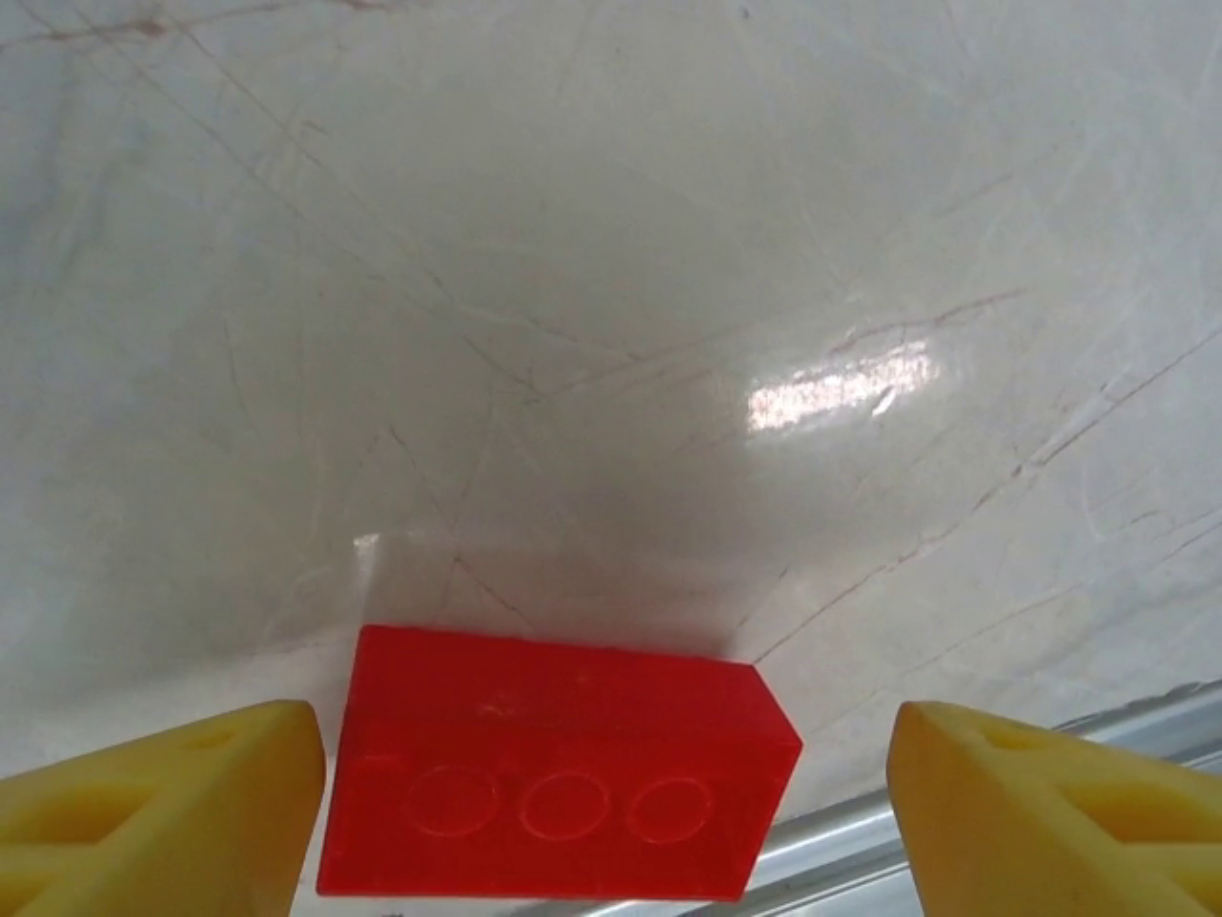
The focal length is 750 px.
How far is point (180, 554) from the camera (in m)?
0.104
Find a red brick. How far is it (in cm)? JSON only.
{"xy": [554, 793], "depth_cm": 10.3}
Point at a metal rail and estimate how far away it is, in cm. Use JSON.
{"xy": [850, 818], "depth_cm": 14.9}
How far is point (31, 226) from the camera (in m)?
0.087
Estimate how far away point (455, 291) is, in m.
0.099
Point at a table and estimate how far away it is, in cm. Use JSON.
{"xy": [573, 287], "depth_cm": 10.2}
